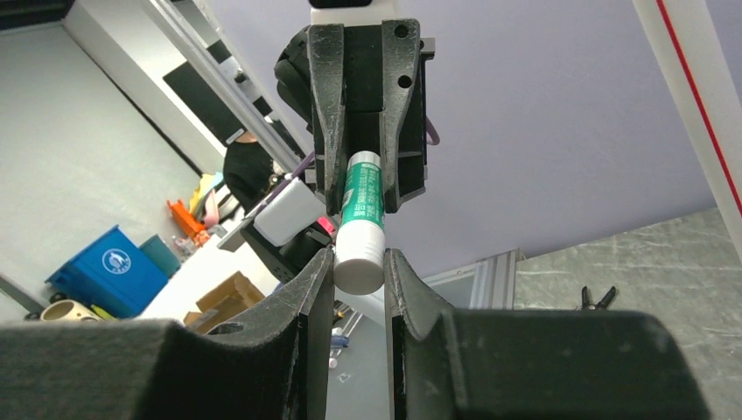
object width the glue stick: 16 mm
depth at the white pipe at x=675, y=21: 189 mm
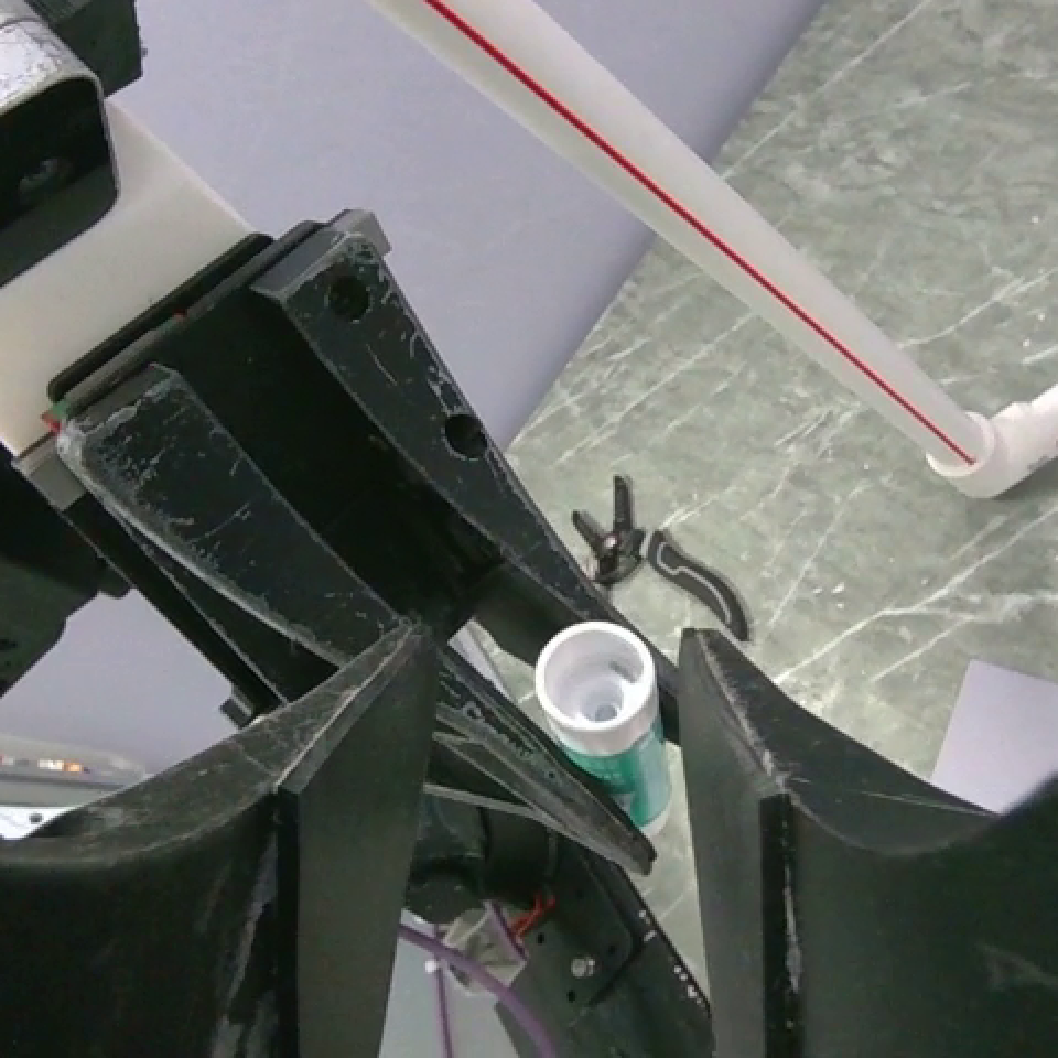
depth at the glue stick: 161 mm
